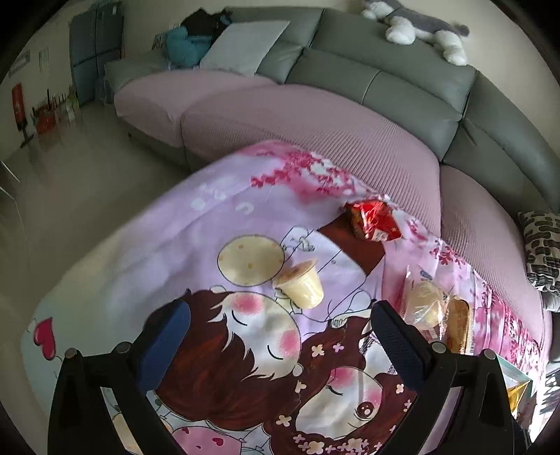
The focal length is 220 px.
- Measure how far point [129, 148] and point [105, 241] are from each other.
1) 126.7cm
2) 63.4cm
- 1
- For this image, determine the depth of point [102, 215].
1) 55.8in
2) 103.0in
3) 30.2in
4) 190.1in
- 3
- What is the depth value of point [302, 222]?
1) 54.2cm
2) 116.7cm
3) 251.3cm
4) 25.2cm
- 4
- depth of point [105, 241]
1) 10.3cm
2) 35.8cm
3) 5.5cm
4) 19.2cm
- 4
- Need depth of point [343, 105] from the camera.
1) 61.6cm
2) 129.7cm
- 1
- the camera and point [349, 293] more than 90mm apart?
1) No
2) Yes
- 2
